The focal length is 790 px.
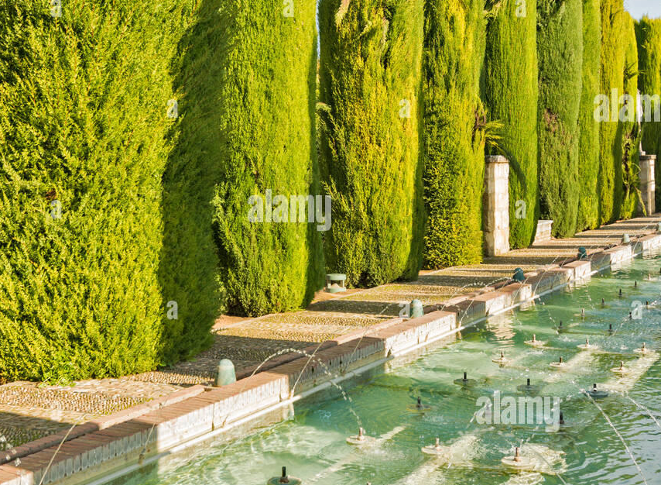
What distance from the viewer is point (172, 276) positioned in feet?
28.0

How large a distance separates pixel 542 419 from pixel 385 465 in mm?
1852

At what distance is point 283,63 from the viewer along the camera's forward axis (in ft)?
38.7

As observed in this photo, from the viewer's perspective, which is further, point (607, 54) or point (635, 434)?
point (607, 54)

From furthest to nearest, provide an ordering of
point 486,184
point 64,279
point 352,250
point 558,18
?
point 558,18
point 486,184
point 352,250
point 64,279

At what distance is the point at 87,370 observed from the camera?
7714 millimetres

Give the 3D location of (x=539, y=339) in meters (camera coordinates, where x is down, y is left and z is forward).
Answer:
(1.27, -2.72, 10.45)

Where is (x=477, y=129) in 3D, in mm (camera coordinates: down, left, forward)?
(-2559, -3340, 18119)

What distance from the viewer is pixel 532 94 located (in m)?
20.9

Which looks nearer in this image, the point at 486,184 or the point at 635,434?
the point at 635,434

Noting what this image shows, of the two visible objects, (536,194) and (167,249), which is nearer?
(167,249)

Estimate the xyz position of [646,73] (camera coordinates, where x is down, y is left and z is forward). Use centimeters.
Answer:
(-720, -1343, 3432)

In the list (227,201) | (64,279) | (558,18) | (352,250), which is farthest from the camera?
(558,18)

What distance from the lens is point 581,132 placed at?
2619cm

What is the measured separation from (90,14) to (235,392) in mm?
3914

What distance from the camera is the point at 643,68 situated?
34345mm

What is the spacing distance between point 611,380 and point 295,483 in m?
4.38

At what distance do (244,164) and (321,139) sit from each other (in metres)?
3.42

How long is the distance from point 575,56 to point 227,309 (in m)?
16.5

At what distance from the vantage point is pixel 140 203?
26.4ft

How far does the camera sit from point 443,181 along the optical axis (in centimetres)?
1675

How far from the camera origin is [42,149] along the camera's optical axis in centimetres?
751

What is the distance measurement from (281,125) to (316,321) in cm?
303
